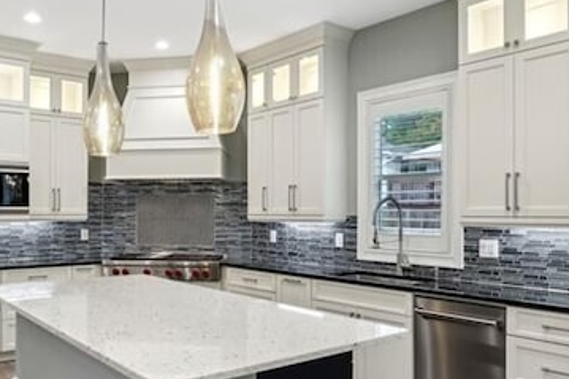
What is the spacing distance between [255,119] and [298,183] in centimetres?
81

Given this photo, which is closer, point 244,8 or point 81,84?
point 244,8

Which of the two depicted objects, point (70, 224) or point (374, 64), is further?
point (70, 224)

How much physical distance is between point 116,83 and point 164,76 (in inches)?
26.2

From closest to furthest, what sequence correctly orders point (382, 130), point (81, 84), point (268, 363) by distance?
point (268, 363), point (382, 130), point (81, 84)

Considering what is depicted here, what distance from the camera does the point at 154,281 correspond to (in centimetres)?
347

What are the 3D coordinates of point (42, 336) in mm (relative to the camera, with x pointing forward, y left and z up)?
(2895, 1381, -840)

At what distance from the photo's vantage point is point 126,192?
5.63 metres

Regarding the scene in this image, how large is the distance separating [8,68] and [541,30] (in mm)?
4080

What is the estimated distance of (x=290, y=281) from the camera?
4389 millimetres

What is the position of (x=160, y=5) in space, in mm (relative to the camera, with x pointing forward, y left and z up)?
(3946, 909, 1335)

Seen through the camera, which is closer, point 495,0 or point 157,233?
point 495,0

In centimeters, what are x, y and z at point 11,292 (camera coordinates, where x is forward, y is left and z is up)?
(281, 151, -57)

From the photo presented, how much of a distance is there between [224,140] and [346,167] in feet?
4.47

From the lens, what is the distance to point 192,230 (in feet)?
18.5

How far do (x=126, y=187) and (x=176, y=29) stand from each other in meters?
1.91

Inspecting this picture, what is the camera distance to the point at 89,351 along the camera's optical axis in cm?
177

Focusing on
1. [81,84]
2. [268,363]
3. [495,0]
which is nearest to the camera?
[268,363]

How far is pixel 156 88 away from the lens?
5298 millimetres

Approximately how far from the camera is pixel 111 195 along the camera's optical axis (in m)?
5.61

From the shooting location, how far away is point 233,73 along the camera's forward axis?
220 cm

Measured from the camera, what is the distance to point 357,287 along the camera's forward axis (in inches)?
153

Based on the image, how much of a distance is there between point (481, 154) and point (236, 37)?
7.43 ft
